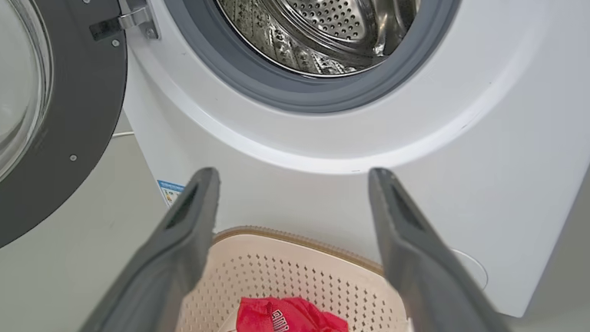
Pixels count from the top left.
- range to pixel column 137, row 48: 514 millimetres
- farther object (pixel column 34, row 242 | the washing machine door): Pixel column 34, row 242
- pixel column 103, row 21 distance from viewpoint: 448 millimetres
